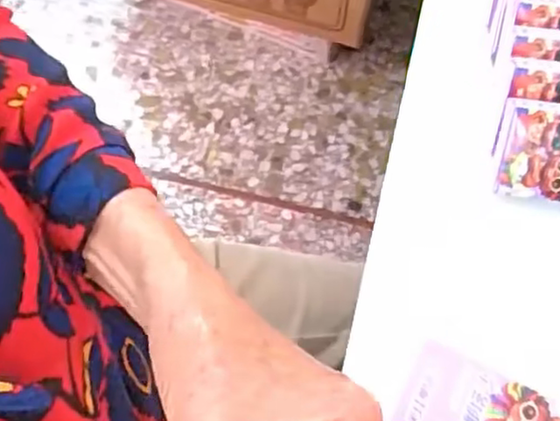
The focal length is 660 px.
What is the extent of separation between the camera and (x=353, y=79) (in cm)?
121.4

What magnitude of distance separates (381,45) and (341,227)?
0.361m

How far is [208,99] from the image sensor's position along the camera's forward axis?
1.205 meters

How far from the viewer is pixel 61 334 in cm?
27.5

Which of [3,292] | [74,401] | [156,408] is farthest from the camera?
[156,408]

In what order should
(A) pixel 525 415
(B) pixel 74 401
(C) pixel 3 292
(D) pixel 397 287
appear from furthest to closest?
1. (D) pixel 397 287
2. (A) pixel 525 415
3. (B) pixel 74 401
4. (C) pixel 3 292

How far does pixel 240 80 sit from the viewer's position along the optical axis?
3.970ft

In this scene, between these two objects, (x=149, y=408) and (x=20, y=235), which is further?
(x=149, y=408)

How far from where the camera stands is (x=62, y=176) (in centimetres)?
28.8

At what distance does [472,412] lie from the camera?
0.382m

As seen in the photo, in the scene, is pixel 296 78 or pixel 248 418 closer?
pixel 248 418

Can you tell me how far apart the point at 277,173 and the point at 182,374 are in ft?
3.106

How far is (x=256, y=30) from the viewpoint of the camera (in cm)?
123.2

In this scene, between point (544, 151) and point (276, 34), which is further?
point (276, 34)

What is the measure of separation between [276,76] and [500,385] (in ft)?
2.986

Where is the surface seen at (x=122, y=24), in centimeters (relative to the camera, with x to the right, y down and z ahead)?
(-29.9, -35.4, 125.6)

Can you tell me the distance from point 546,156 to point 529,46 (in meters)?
0.077

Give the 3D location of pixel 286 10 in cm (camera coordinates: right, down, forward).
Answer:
(1.0, -31.0, 101.9)

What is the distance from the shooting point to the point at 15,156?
295 mm

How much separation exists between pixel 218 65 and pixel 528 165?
877mm

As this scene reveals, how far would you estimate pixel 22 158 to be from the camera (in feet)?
0.968

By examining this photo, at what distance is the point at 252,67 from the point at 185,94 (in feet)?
0.437

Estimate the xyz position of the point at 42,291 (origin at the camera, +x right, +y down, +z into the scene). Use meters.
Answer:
(-0.093, 0.032, 0.263)
